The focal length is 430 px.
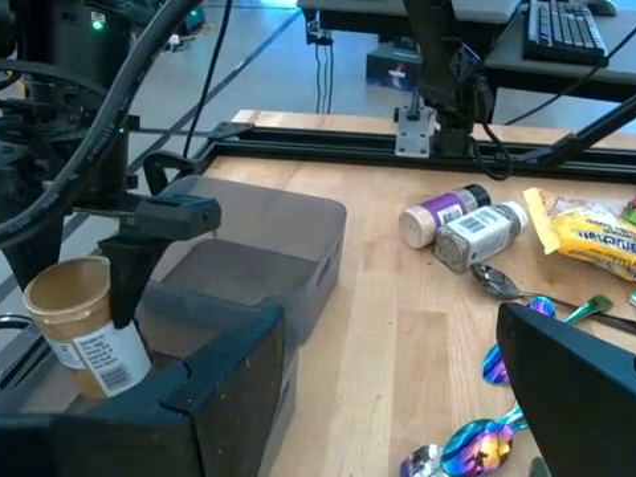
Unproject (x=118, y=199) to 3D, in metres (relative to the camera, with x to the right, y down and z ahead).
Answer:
(-0.124, -0.024, 0.277)

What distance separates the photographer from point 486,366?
35.9 cm

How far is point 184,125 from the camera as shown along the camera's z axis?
2.84 meters

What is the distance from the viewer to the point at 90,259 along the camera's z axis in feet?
1.03

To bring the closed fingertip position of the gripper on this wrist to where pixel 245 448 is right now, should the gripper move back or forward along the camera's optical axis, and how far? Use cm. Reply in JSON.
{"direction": "back", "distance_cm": 2.9}

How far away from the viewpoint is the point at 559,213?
1.479 ft

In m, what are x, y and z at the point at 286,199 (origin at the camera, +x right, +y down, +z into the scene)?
(-0.031, -0.040, 0.450)

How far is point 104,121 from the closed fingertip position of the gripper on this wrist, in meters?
0.18

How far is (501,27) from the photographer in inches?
33.40

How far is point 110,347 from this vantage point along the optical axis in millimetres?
310

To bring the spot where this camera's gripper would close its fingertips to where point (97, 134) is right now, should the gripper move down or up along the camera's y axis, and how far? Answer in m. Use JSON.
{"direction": "up", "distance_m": 0.071}

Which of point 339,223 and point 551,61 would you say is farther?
point 551,61

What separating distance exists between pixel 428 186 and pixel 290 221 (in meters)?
0.24

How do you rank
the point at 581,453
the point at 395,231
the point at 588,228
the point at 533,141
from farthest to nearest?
1. the point at 533,141
2. the point at 395,231
3. the point at 588,228
4. the point at 581,453

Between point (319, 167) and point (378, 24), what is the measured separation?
476 mm

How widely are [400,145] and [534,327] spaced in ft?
1.94

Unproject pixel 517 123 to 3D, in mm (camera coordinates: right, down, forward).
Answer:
(392, -225, 815)

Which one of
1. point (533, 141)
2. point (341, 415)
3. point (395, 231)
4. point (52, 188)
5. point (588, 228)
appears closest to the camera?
point (52, 188)

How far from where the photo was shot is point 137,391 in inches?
2.60

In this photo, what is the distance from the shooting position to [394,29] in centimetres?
92.7

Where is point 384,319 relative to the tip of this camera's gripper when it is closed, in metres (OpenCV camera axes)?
(0.047, 0.059, 0.304)

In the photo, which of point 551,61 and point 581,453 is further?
point 551,61

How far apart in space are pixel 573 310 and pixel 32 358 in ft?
1.53

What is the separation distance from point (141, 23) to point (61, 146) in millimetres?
95

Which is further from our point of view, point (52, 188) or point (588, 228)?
point (588, 228)

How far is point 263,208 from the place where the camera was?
469 millimetres

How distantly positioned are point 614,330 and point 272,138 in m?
0.54
